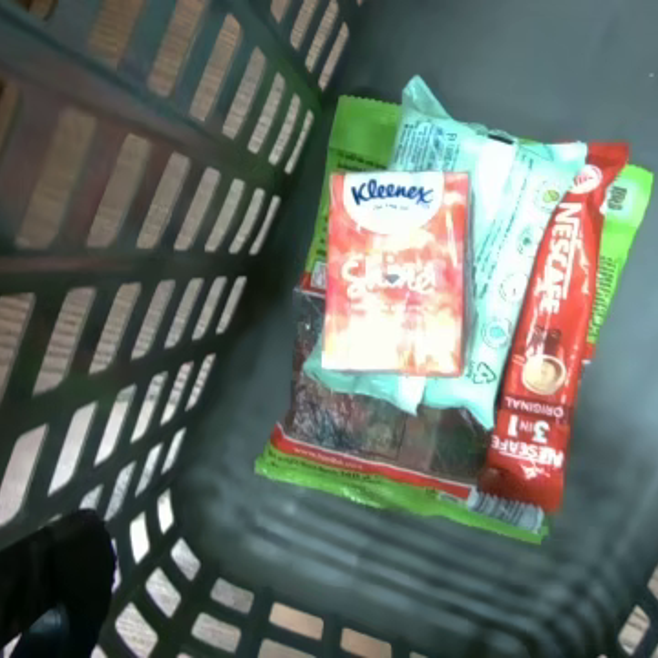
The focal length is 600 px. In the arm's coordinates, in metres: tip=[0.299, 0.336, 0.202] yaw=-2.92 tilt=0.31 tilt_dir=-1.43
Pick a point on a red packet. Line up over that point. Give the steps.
Red packet: at (395, 295)
Spot straight below the gripper: (400, 374)
Gap right in the image ≈ -0.002 m
Gap up in the image ≈ 0.028 m
Image right, in the arm's axes = (cos(yaw), sin(yaw)) = (cos(-2.92), sin(-2.92)) = (-0.976, -0.220)
Image up, in the arm's axes = (-sin(yaw), cos(yaw)) = (0.220, -0.976)
Move = gap right · image right + gap up · image up = -0.002 · (-0.976, -0.220) + 0.028 · (0.220, -0.976) = (0.008, -0.027) m
Goal = tip + move = (0.299, 0.336) + (0.008, -0.027) = (0.307, 0.309) m
Distance to move = √(0.008² + (-0.027)²) = 0.028 m
Lined up already (within 0.02 m)? 0.028 ≥ 0.02, so no
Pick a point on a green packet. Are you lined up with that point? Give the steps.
Green packet: at (392, 459)
Spot straight below the gripper: (400, 374)
Gap right in the image ≈ -0.003 m
Gap up in the image ≈ -0.046 m
Image right, in the arm's axes = (cos(yaw), sin(yaw)) = (cos(-2.92), sin(-2.92)) = (-0.976, -0.220)
Image up, in the arm's axes = (-sin(yaw), cos(yaw)) = (0.220, -0.976)
Move = gap right · image right + gap up · image up = -0.003 · (-0.976, -0.220) + (-0.046) · (0.220, -0.976) = (-0.007, 0.046) m
Goal = tip + move = (0.299, 0.336) + (-0.007, 0.046) = (0.292, 0.382) m
Distance to move = √((-0.007)² + 0.046²) = 0.047 m
Lined up (within 0.02 m)? 0.047 ≥ 0.02, so no
